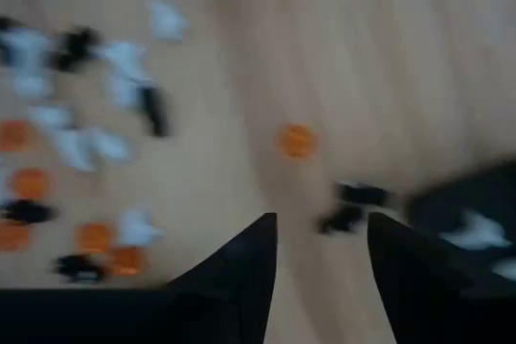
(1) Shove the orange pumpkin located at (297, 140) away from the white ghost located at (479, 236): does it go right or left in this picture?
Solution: Left
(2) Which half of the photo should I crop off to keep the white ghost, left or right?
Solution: Left
